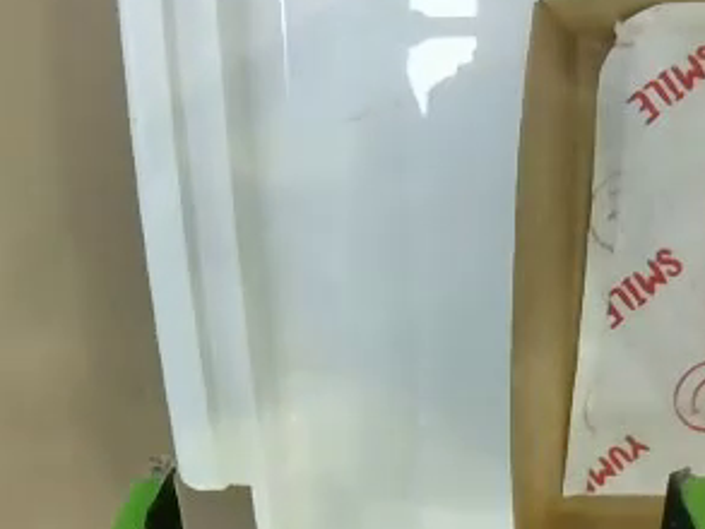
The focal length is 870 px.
Operator: Say the depth of the spot at x=619, y=99. Answer in m. Leave out the unit.
Robot: 0.167
Operator: What's the distance to the spot at x=475, y=345 from the camera position? Answer in m. Leave out the unit.
Robot: 0.193
Operator: What's the z-distance of the spot at x=265, y=402 from the camera? Answer in m. Leave out the unit.
Robot: 0.195
Operator: Let me know whether the spot at x=472, y=390 is farther from the camera than 0.1 meters.
Robot: Yes
Operator: What's the camera depth reading for the spot at x=631, y=421? Answer in m. Leave out the unit.
Robot: 0.192
Operator: How far back from the lens is the spot at x=104, y=195? Answer in m. Leave out the unit.
Robot: 0.206
